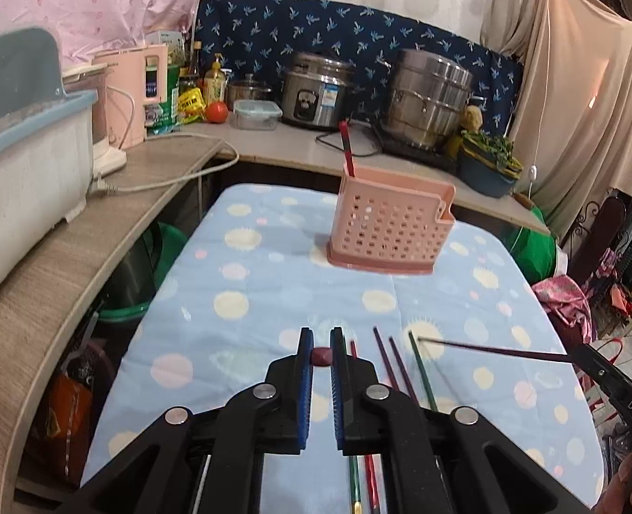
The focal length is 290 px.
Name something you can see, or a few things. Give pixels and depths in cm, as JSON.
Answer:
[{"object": "pink perforated plastic utensil basket", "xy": [391, 232], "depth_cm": 41.2}]

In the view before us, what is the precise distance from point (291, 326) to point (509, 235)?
39.41 inches

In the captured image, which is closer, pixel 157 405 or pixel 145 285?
pixel 157 405

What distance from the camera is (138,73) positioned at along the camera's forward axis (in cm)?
46.3

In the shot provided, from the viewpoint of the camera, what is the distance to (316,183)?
727mm

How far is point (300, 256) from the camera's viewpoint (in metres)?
0.456

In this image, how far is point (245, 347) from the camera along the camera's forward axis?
0.311 meters

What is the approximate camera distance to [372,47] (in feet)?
3.039

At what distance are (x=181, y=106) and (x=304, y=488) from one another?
1.069 meters

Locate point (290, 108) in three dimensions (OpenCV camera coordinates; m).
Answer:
(-0.088, -0.495, 0.868)

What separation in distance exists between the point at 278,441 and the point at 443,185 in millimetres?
458

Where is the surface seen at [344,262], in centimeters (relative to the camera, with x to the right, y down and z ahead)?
(4.5, 0.8, 45.2)

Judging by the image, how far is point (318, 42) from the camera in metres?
0.930

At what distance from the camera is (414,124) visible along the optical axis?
0.800 metres

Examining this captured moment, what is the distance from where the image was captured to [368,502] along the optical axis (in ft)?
0.626

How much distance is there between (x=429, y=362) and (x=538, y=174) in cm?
131.0

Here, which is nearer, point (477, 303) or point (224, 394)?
point (224, 394)

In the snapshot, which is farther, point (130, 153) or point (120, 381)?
point (130, 153)
